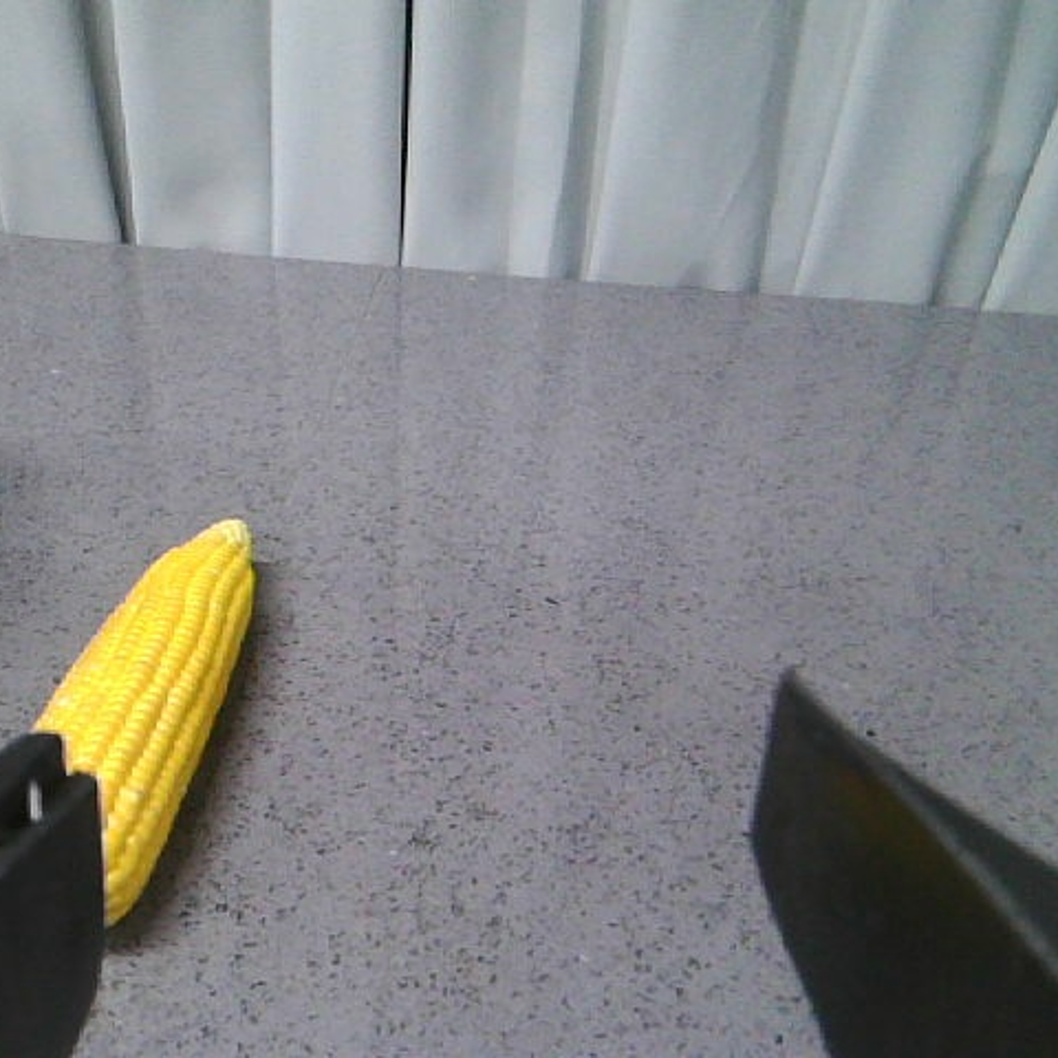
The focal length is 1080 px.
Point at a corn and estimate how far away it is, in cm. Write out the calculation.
Position in the image: (155, 695)
Edge pixels: (66, 677), (208, 737)
Apparent span = sqrt((208 - 66)^2 + (737 - 677)^2) = 154 px
Actual span: about 4.8 cm
Distance from the camera = focal length * actual span / apparent span = 1080 * 4.8 / 154 = 33.7 cm
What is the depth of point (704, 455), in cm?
55.5
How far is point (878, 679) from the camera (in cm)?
41.6
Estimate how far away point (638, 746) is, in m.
0.383
